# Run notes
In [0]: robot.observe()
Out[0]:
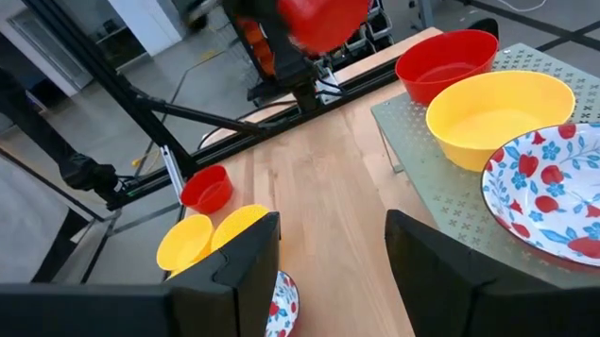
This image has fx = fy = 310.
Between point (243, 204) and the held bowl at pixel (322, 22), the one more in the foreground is the held bowl at pixel (322, 22).
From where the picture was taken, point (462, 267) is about 2.6 inches away.
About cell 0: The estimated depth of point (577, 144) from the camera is 9.2 inches.
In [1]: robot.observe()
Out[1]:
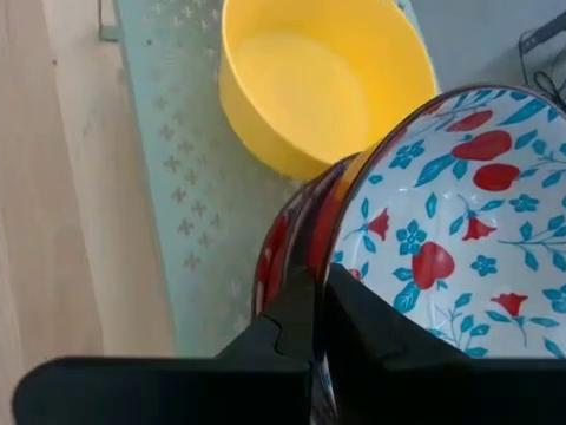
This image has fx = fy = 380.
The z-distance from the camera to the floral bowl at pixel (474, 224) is 6.4 inches.
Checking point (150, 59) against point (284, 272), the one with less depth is point (284, 272).
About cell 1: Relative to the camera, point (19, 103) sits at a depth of 11.5 inches.
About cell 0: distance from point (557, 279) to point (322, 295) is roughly 11.0 inches
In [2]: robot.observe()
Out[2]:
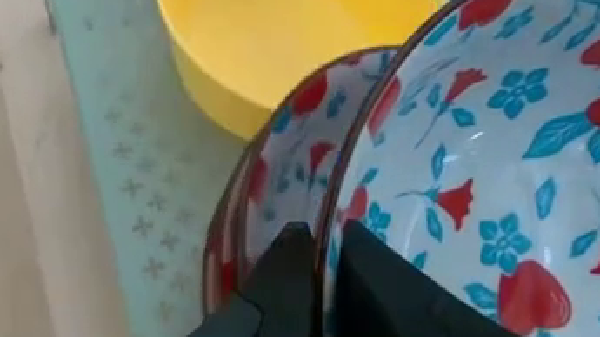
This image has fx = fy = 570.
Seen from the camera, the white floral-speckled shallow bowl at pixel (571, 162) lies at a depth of 6.6 inches.
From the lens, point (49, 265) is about 12.6 inches away.
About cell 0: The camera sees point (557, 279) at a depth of 8.6 inches.
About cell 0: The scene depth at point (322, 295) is 16.9 inches.
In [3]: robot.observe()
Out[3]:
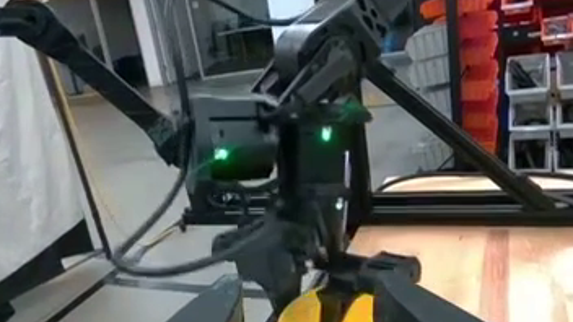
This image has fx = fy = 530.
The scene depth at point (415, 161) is 121.8 inches.
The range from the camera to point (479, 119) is 102.5 inches.
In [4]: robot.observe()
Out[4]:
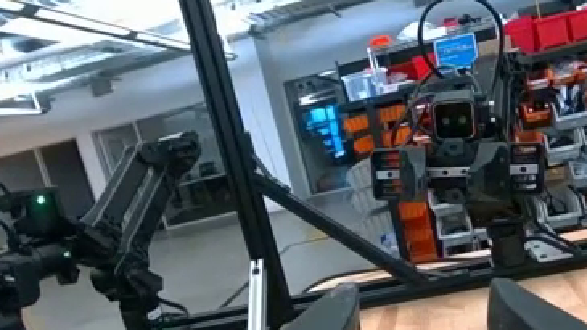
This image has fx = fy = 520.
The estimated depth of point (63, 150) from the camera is 202.7 inches.
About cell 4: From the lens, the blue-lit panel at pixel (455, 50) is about 87.0 inches away.
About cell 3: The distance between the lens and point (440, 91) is 107.1 inches.
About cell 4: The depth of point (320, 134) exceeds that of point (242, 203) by 155.5 inches.
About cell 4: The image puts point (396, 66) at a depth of 118.5 inches.
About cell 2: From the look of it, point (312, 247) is 3.7 inches from the camera.
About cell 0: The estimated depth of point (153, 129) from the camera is 28.6 inches.
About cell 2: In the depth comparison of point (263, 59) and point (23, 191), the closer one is point (263, 59).
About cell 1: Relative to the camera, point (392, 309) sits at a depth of 3.0 inches.
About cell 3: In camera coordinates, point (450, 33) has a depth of 101.2 inches.
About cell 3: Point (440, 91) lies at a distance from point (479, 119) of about 9.5 inches.
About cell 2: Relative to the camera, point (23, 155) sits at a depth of 13.6 inches.
